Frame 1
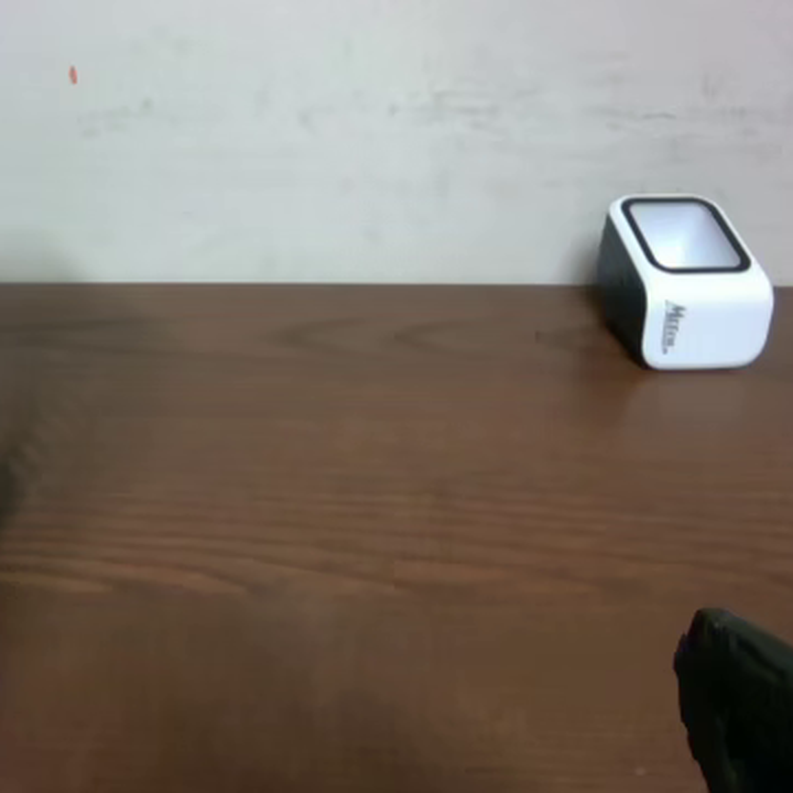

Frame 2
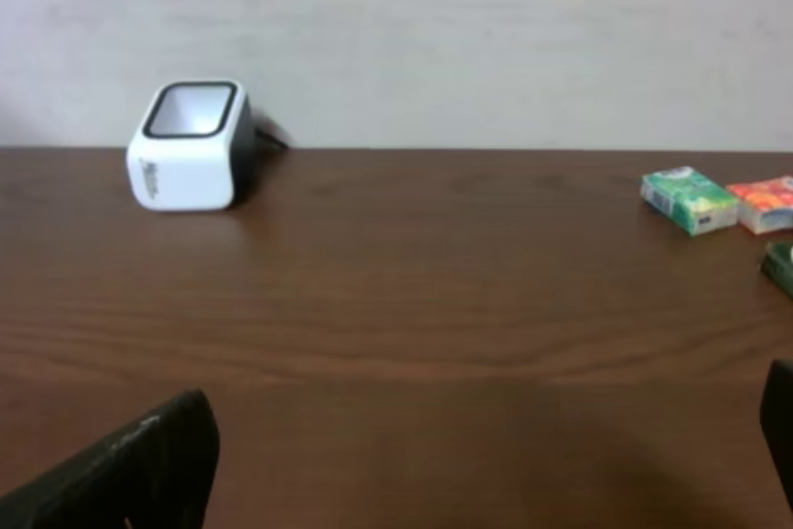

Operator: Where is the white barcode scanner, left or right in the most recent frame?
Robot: left
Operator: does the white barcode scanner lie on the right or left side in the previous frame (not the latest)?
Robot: right
